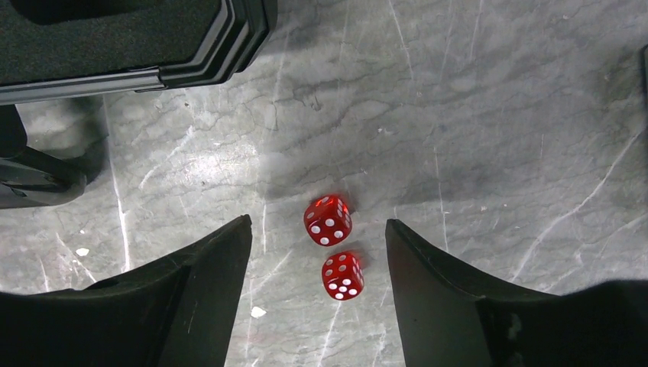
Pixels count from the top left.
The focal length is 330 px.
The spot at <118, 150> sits 16cm from the camera.
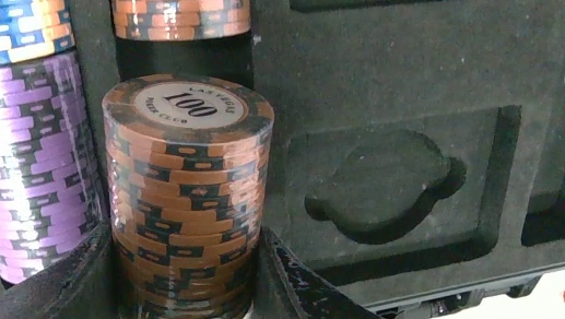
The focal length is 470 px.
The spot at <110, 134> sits 10cm from the camera.
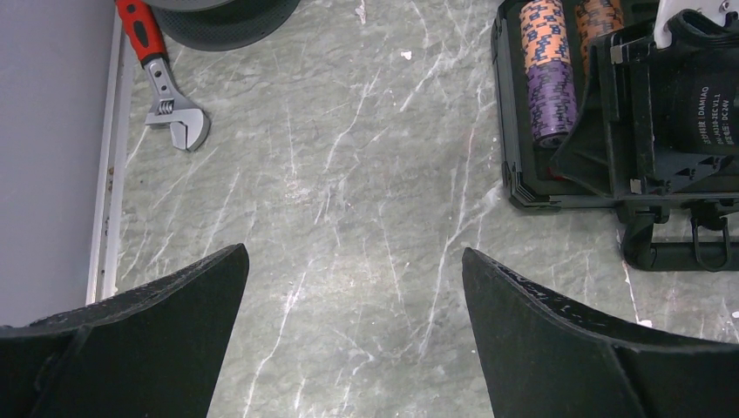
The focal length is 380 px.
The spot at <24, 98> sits 37cm from the camera.
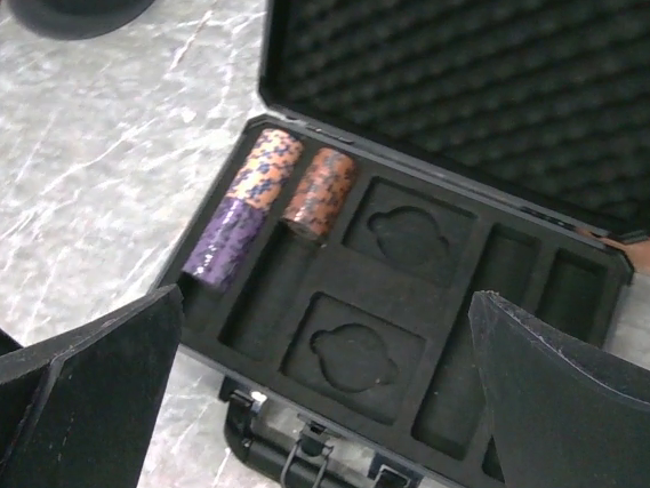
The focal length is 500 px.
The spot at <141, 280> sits 45cm from the camera.
